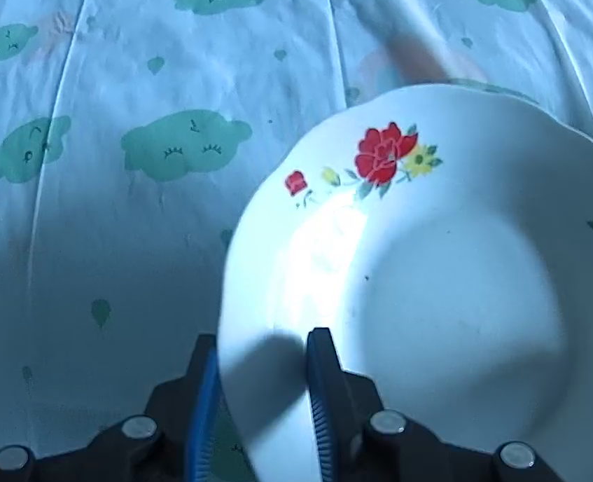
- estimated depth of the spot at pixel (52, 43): 25.2 cm.
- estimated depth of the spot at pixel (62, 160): 22.5 cm.
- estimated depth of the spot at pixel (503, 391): 13.9 cm.
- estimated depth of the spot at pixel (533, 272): 15.1 cm.
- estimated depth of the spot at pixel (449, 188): 15.8 cm.
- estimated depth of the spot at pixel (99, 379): 19.3 cm.
